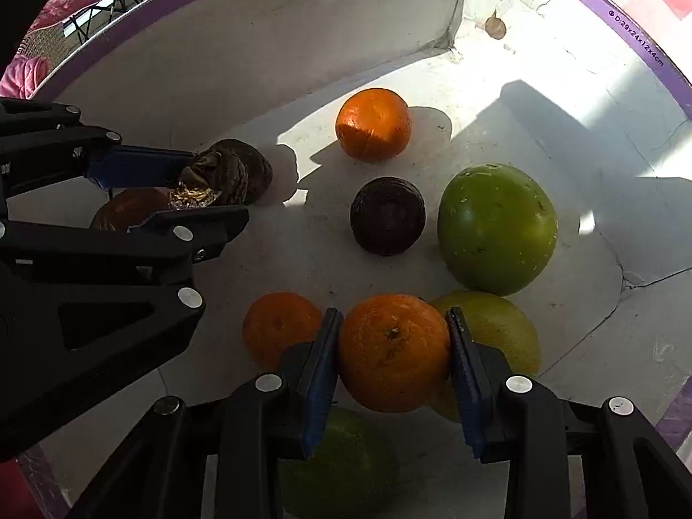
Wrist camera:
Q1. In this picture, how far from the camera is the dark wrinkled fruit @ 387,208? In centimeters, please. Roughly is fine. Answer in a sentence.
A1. Measured from the camera, the dark wrinkled fruit @ 387,208 is 18 centimeters away.

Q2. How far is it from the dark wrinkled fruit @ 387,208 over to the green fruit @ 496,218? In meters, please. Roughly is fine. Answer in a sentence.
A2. Measured in 3D, the distance from the dark wrinkled fruit @ 387,208 to the green fruit @ 496,218 is 0.06 meters.

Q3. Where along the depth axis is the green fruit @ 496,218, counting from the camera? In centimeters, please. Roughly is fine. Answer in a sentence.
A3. Along the camera's viewing axis, the green fruit @ 496,218 is 14 centimeters out.

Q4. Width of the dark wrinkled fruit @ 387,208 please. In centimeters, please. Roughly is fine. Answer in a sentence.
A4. The dark wrinkled fruit @ 387,208 measures 4 centimeters across.

